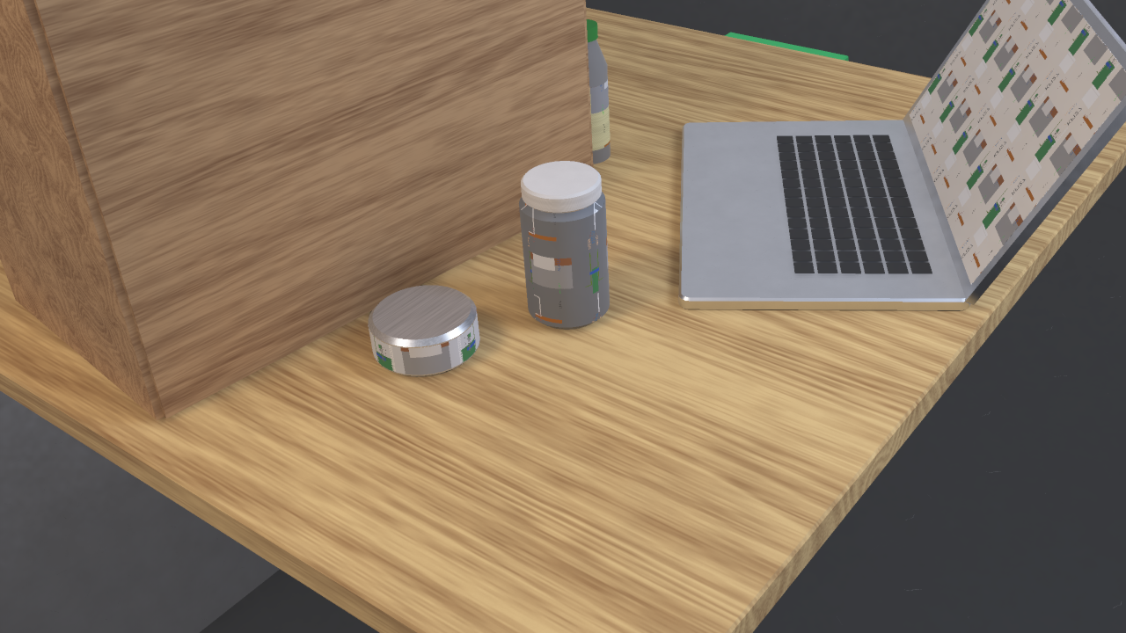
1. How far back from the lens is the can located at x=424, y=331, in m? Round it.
0.89
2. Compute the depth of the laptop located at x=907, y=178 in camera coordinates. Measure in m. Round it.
1.10
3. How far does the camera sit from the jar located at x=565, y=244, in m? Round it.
0.89
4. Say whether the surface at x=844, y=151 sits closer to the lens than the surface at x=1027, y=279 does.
nope
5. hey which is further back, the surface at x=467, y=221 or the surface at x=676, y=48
surface at x=676, y=48
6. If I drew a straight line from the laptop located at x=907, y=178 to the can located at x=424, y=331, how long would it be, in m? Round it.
0.50
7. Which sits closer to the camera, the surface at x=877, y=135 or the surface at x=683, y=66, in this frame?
surface at x=877, y=135
